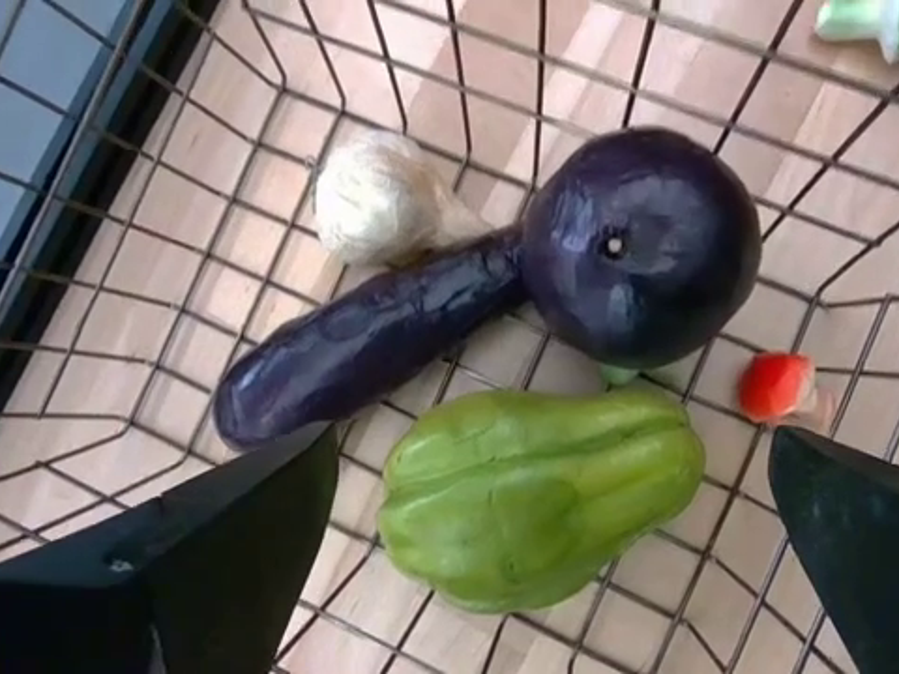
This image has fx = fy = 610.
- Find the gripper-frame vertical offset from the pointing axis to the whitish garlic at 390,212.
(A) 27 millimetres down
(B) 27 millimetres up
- (B)
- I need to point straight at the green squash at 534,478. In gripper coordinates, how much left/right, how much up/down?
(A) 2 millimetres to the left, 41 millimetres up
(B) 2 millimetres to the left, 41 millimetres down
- (B)
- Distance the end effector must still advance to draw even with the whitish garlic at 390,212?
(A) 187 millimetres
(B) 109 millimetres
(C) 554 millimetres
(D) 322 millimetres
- (B)
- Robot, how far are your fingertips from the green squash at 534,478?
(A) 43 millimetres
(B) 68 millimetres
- (B)
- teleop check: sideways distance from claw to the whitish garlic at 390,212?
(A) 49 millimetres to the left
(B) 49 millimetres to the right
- (A)
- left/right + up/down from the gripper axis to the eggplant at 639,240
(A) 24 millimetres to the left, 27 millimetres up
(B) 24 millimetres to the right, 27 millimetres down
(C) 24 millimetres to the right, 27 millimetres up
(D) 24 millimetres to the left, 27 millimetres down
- (C)
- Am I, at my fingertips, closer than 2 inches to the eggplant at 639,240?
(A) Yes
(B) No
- (B)
